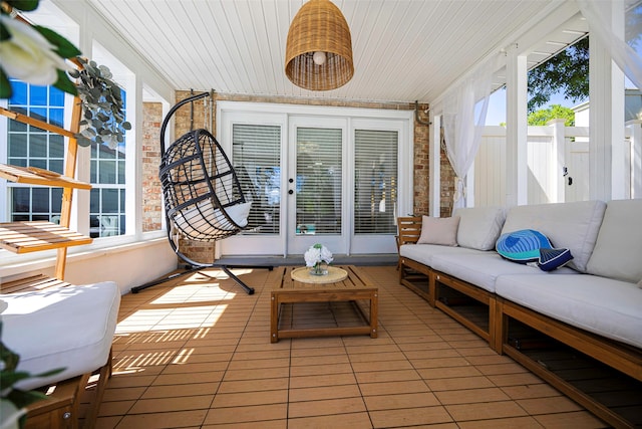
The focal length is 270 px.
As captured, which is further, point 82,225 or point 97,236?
point 97,236

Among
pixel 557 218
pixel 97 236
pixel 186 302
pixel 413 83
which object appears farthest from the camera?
pixel 413 83

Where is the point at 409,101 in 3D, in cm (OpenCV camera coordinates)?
(135, -171, 412)

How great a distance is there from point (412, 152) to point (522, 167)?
174cm

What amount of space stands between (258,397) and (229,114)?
145 inches

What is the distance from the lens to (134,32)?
2561 millimetres

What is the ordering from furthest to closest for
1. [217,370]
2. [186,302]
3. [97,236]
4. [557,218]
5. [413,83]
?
[413,83]
[97,236]
[186,302]
[557,218]
[217,370]

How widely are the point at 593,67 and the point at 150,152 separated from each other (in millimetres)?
4335

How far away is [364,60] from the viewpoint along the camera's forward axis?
299 cm

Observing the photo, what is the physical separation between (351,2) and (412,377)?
8.62 ft

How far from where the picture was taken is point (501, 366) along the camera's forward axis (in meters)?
1.42

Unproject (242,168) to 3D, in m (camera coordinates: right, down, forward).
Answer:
(-1.14, -0.67, 3.92)

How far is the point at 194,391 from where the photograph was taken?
1.22 m

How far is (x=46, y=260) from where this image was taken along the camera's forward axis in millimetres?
1745

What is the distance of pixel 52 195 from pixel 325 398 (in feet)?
8.97

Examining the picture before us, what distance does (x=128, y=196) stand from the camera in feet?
9.42

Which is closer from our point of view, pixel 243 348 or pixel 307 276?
pixel 243 348

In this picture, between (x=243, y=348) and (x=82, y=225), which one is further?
(x=82, y=225)

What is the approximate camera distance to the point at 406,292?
2.68m

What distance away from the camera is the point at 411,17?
7.60 ft

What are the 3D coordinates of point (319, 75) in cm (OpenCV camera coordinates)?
(-1, -106, 208)

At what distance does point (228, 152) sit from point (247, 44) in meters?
1.53

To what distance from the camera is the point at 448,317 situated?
6.81ft
